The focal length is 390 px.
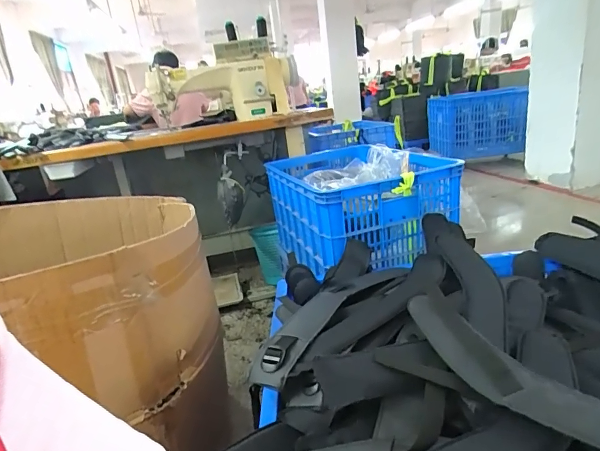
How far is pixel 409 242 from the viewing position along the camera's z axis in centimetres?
101.2

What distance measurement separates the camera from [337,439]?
18.15 inches

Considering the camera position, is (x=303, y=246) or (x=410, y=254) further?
(x=303, y=246)

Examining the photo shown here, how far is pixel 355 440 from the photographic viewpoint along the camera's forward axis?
0.457 m

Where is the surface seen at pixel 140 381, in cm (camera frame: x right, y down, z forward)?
(-25.3, 24.8, 61.6)

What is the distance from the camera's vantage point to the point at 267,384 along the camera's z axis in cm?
52.6

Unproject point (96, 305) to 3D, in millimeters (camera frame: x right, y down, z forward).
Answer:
(-291, 114, 555)

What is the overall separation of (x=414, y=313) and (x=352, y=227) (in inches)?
14.83

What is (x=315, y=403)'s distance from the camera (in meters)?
0.496

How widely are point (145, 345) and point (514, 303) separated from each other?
60.8cm

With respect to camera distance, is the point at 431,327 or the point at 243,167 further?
the point at 243,167

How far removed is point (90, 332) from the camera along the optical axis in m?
0.550

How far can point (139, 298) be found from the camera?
597 millimetres

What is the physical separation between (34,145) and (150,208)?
64.6 cm

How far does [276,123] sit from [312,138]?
0.550 meters

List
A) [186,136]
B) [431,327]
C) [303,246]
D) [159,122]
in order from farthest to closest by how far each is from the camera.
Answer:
[159,122] > [186,136] > [303,246] > [431,327]

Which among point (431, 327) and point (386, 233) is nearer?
point (431, 327)

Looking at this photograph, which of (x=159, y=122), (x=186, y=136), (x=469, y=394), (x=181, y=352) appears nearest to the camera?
(x=469, y=394)

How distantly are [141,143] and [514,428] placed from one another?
126.1cm

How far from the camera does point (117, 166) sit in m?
1.591

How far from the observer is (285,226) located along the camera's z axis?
130.5 centimetres

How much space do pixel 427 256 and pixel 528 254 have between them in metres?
0.246

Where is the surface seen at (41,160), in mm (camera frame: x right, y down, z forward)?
(-849, -212, 1272)
